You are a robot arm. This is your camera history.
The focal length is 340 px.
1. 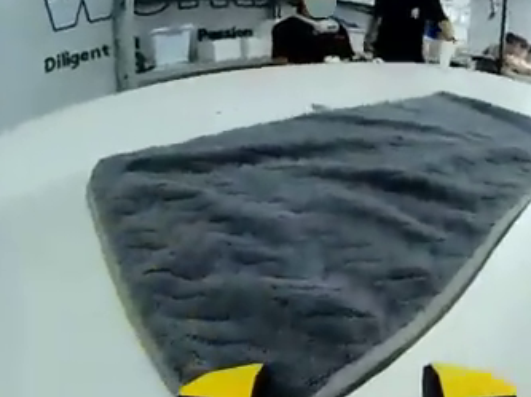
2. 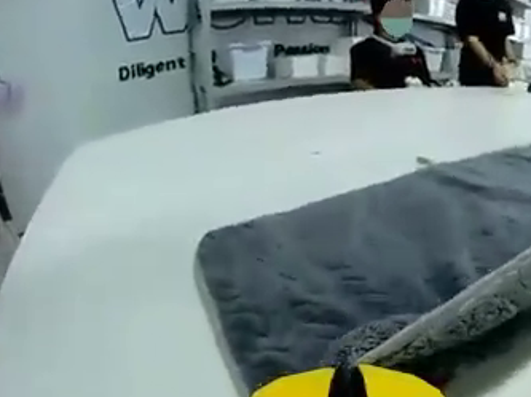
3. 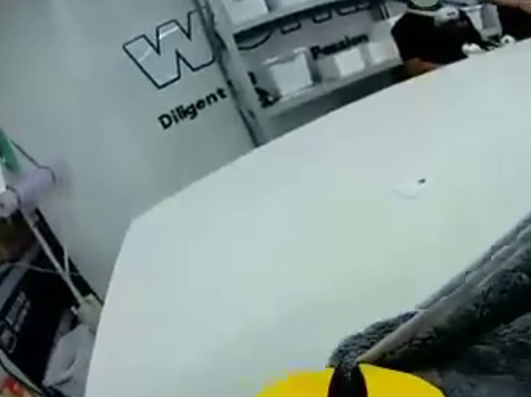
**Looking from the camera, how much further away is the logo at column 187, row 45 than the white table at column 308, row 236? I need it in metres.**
1.909 metres.

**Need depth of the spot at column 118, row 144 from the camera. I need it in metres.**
2.289 metres.

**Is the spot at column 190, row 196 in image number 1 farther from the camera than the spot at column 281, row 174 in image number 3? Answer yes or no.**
No.

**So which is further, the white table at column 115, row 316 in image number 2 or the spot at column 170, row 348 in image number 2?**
The white table at column 115, row 316 in image number 2.

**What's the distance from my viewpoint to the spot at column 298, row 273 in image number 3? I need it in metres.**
0.334 metres.

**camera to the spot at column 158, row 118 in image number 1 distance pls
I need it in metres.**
0.555 metres.

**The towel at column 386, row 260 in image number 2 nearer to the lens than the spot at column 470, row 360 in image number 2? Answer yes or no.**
No.

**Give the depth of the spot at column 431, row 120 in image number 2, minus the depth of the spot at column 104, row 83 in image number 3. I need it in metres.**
-1.447 metres.

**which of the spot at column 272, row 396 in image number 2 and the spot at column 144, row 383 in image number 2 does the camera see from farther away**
The spot at column 144, row 383 in image number 2.

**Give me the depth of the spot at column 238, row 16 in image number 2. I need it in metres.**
2.461 metres.

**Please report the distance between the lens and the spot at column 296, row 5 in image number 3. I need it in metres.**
1.812 metres.

